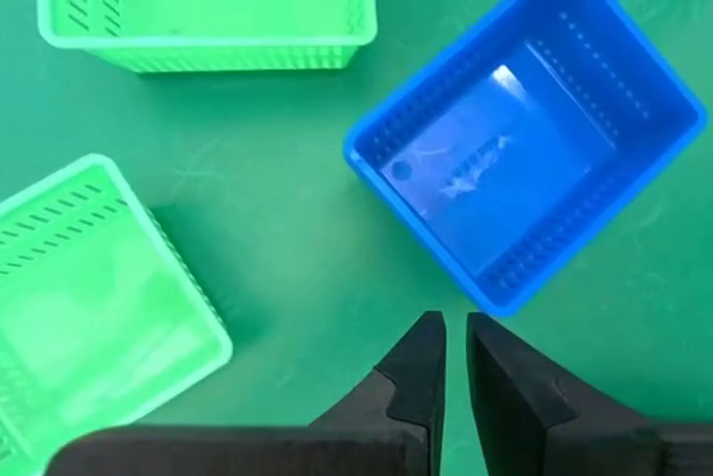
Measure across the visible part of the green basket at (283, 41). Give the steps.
Real size ≈ 15.0 cm
Edges: (43, 36), (374, 36)
Apparent size = 374 - 43 = 331 px
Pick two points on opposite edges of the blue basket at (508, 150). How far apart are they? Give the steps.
Real size ≈ 15.0 cm
Edges: (416, 235), (640, 32)
Apparent size = sqrt((640 - 416)^2 + (235 - 32)^2) = 302 px
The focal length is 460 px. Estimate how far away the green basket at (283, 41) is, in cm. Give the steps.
Distance from the camera = focal length * real size / apparent size = 460 * 15.0 / 331 = 20.8 cm
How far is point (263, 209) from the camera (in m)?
0.267
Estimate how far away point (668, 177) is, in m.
0.299
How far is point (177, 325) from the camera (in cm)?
25.9
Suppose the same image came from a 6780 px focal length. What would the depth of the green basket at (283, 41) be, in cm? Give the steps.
Distance from the camera = focal length * real size / apparent size = 6780 * 15.0 / 331 = 307.3 cm
